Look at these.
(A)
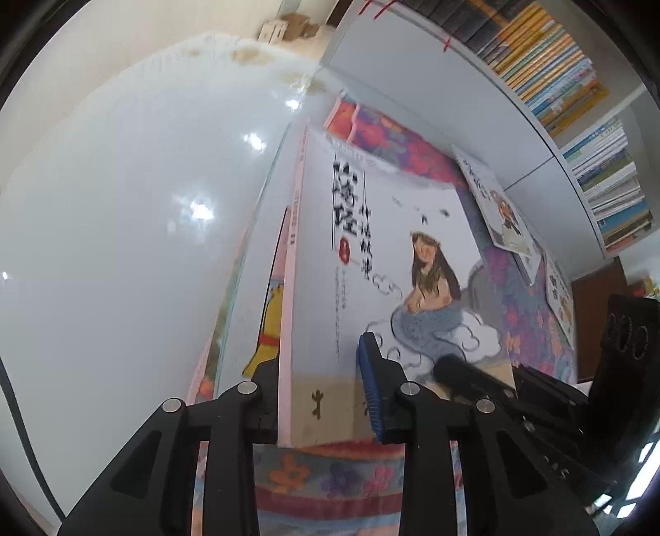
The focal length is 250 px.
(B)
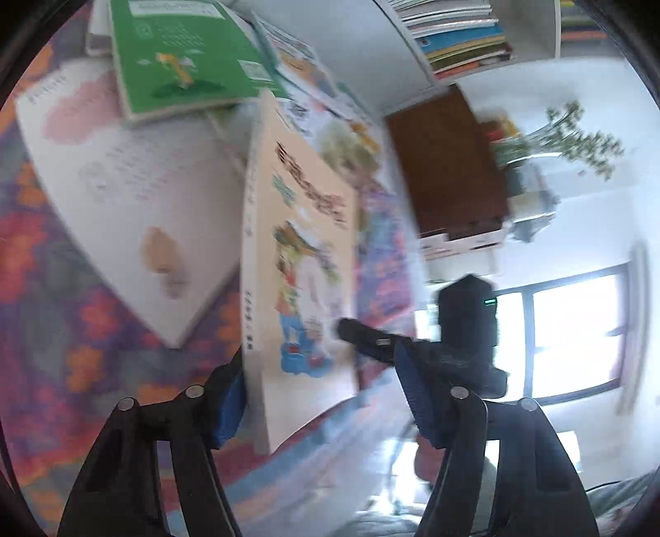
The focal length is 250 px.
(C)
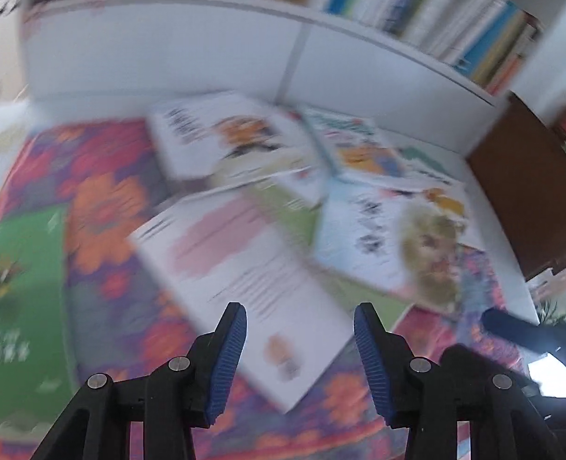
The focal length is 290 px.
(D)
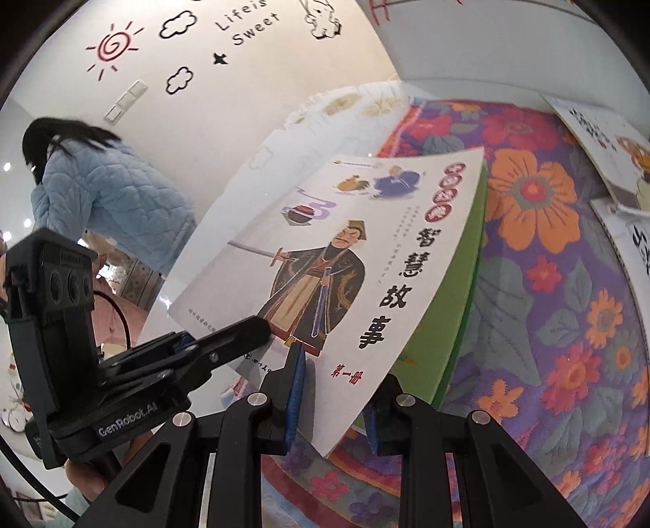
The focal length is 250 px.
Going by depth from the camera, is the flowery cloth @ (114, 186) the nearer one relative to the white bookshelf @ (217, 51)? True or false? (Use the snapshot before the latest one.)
True.
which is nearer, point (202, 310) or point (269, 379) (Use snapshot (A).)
Point (269, 379), I think.
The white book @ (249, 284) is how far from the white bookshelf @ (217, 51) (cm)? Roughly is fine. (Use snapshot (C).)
I get 35 centimeters.
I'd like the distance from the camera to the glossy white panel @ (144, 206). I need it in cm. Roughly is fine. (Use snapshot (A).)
Depth: 16 centimeters.
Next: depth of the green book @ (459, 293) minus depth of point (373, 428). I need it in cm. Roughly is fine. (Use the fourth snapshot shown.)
The green book @ (459, 293) is 7 centimeters farther back.
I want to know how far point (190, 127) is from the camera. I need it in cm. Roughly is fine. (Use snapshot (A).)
Somewhere near 20 centimeters.
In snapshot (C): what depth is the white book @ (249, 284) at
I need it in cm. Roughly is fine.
The white book @ (249, 284) sits about 27 centimeters away.
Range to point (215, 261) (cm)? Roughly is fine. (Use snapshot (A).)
Its depth is about 16 centimeters.
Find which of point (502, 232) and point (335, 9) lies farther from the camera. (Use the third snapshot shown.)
Point (502, 232) is more distant.
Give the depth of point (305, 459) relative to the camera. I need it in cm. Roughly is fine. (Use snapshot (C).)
I'd say 19 centimeters.
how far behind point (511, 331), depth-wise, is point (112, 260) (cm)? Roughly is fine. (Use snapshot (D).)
That's about 80 centimeters.
